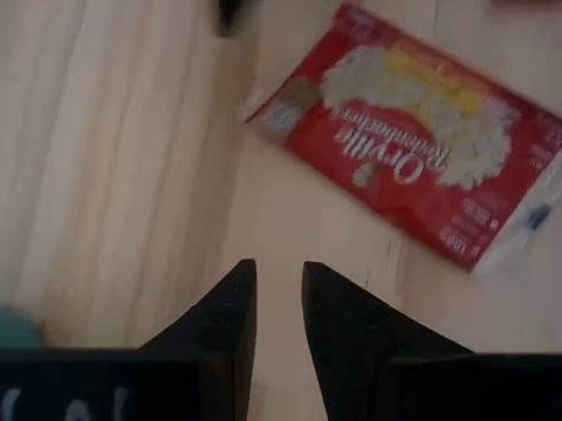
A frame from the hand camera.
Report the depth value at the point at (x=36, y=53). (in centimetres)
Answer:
Roughly 27.9 centimeters.
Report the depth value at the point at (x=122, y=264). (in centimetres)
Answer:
Roughly 24.4 centimeters.
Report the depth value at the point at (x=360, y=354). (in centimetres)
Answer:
Roughly 6.7 centimeters.
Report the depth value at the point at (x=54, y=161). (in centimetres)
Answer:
Roughly 26.2 centimeters.
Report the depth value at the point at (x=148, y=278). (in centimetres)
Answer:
Roughly 24.1 centimeters.
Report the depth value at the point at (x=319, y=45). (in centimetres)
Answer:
Roughly 25.5 centimeters.
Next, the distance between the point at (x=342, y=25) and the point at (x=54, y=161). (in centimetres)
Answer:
I'd say 22.3 centimeters.
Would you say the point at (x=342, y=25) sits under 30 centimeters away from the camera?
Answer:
yes
